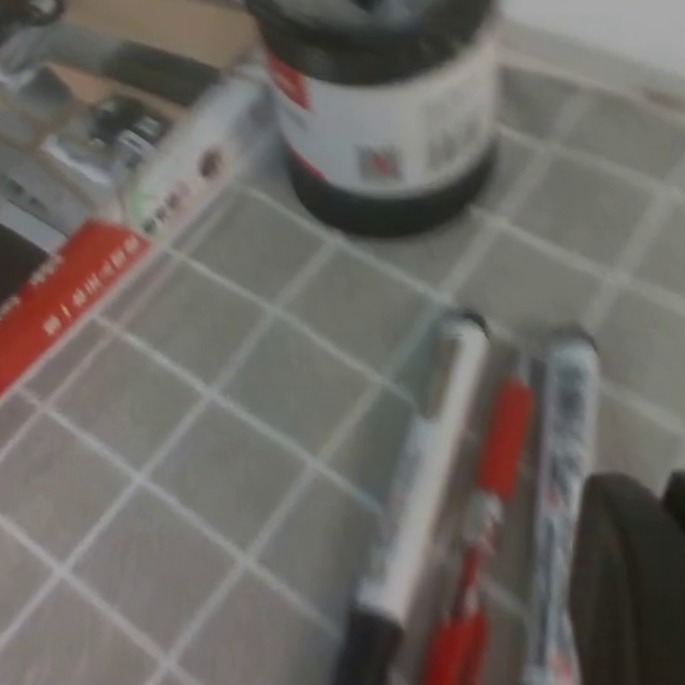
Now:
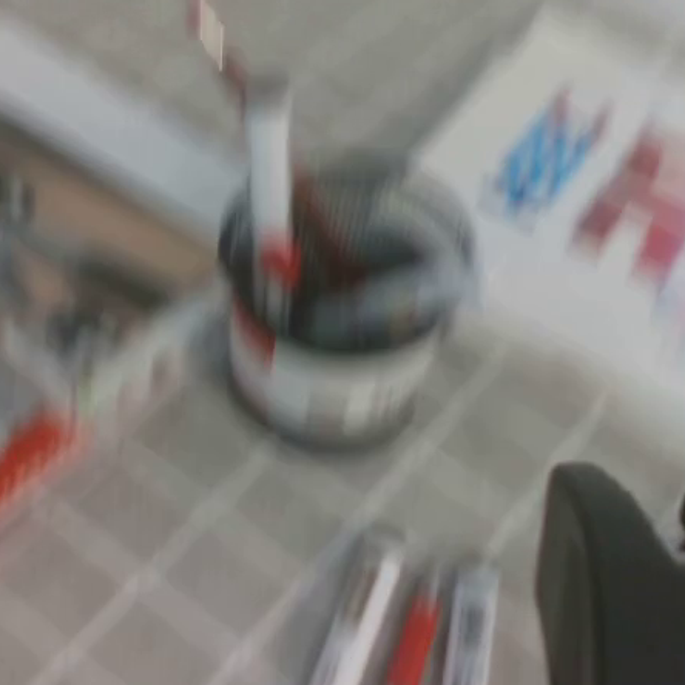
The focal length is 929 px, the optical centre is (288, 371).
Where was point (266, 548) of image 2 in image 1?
[340, 336]
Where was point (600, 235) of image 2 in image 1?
out of view
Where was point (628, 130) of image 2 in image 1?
out of view
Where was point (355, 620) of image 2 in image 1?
[438, 393]
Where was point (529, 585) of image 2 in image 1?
[641, 342]
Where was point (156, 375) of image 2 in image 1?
[209, 176]
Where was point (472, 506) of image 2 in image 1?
[570, 267]
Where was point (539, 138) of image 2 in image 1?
out of view
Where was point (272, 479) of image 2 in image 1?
[342, 266]
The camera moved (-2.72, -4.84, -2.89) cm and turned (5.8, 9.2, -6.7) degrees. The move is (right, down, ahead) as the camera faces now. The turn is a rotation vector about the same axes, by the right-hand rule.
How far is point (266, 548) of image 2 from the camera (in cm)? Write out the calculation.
In image 1: (340, 336)
Lens distortion: small
Without the rotation = (340, 336) rotated by (-5.8, -9.2, 6.7) degrees = (189, 428)
Parallax in y = 428 − 548 = -120 px
Pixels from centre = 428 − 371 = 57 px
Depth = (focal length × move down − pixels from centre × move ahead) ÷ parallax = (929 × (-4.84) − 57 × (-2.89)) ÷ (-120) = (-4496.36 − (-164.73)) ÷ (-120) = -4331.63 ÷ (-120) = 36.1 cm
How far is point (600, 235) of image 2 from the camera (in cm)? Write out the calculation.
In image 1: out of view, so can't triangulate
Depth ≈ 44.6 cm
